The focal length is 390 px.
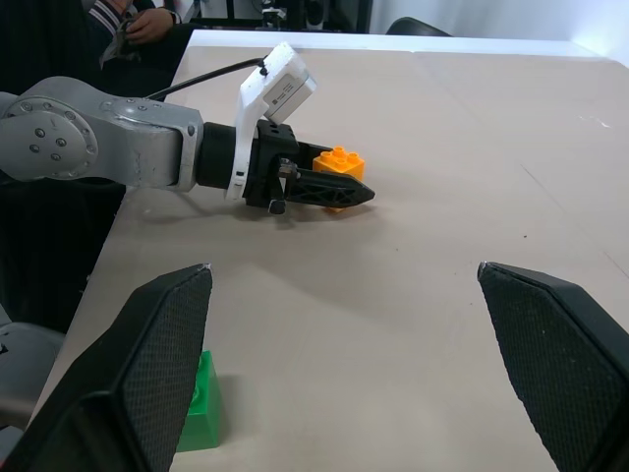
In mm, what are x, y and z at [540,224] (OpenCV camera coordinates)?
(197, -10, 326)

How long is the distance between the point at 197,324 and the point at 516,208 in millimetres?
333

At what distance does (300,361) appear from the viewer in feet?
0.721

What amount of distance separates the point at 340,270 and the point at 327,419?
0.348 feet

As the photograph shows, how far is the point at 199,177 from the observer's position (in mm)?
279

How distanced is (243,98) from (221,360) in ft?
0.555

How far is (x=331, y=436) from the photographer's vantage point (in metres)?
0.190

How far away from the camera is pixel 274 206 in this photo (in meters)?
0.285

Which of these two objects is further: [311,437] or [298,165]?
[298,165]

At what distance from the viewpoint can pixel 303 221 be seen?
12.38 inches

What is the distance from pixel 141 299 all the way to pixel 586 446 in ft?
0.270

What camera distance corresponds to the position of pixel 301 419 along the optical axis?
0.196 meters

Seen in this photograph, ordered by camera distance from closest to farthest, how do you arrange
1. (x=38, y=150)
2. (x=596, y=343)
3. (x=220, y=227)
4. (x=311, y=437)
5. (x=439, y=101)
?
(x=596, y=343), (x=311, y=437), (x=38, y=150), (x=220, y=227), (x=439, y=101)

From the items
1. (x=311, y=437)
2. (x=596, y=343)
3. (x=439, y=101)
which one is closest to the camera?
(x=596, y=343)

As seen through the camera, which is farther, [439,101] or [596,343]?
[439,101]

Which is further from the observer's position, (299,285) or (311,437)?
(299,285)

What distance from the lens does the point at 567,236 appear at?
1.039ft

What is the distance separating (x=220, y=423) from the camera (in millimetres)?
193

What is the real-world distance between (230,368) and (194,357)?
0.456 feet

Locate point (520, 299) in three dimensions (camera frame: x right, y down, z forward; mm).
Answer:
(46, 14, 83)

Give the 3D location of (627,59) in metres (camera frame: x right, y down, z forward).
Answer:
(0.584, -0.324, 0.702)

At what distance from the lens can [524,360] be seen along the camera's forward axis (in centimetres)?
8.1

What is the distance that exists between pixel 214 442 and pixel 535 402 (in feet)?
0.491
